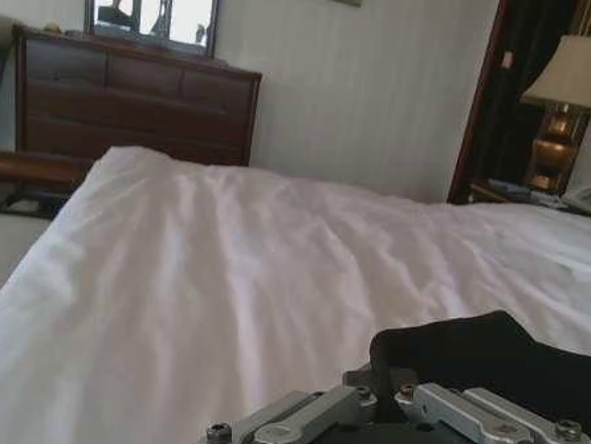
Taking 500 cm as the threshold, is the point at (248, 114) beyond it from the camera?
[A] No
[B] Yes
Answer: A
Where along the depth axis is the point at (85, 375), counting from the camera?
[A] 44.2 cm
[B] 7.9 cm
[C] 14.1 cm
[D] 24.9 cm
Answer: A
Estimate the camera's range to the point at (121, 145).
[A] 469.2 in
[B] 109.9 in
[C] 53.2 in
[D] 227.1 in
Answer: B
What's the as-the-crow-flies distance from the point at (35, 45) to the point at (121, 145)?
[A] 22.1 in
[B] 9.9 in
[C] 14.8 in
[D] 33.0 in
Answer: A
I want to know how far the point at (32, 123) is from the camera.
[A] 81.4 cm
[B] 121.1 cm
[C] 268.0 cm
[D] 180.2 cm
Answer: C
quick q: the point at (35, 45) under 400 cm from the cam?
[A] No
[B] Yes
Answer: B
